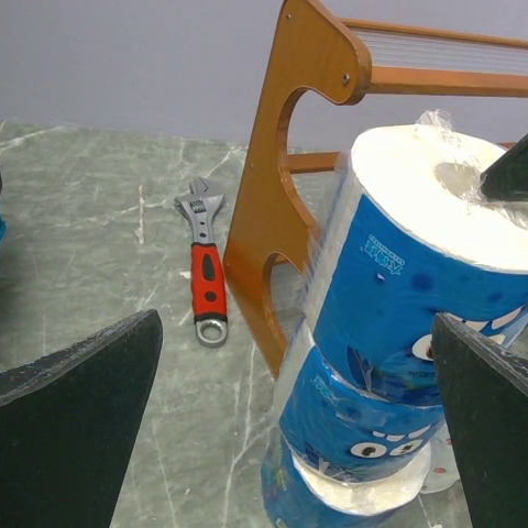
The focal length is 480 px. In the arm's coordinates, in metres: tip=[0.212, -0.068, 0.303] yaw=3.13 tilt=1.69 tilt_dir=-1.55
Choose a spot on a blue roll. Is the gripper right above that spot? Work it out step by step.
Blue roll: at (358, 435)
Where the gripper would land: below the image
Gap right in the image ≈ 0.071 m
Gap up in the image ≈ 0.033 m
Image right, in the arm's axes = (cos(yaw), sin(yaw)) = (cos(3.13), sin(3.13)) = (-1.000, 0.012)
Image up, in the arm's axes = (-sin(yaw), cos(yaw)) = (-0.012, -1.000)
Move = gap right × image right + gap up × image up = 0.071 × (-1.000, 0.012) + 0.033 × (-0.012, -1.000) = (-0.071, -0.032) m
Target = tip + move = (0.212, -0.068) + (-0.071, -0.032) = (0.141, -0.100) m
Length of the move = √((-0.071)² + (-0.032)²) = 0.078 m
Lined up (within 0.02 m)? 0.078 ≥ 0.02, so no
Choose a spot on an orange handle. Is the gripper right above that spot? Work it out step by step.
Orange handle: at (209, 296)
Where the gripper would land: below the image
Gap right in the image ≈ -0.026 m
Gap up in the image ≈ 0.249 m
Image right, in the arm's axes = (cos(yaw), sin(yaw)) = (cos(3.13), sin(3.13)) = (-1.000, 0.012)
Image up, in the arm's axes = (-sin(yaw), cos(yaw)) = (-0.012, -1.000)
Move = gap right × image right + gap up × image up = -0.026 × (-1.000, 0.012) + 0.249 × (-0.012, -1.000) = (0.023, -0.249) m
Target = tip + move = (0.212, -0.068) + (0.023, -0.249) = (0.235, -0.317) m
Length of the move = √(0.023² + (-0.249)²) = 0.250 m
Lined up (within 0.02 m)? 0.250 ≥ 0.02, so no
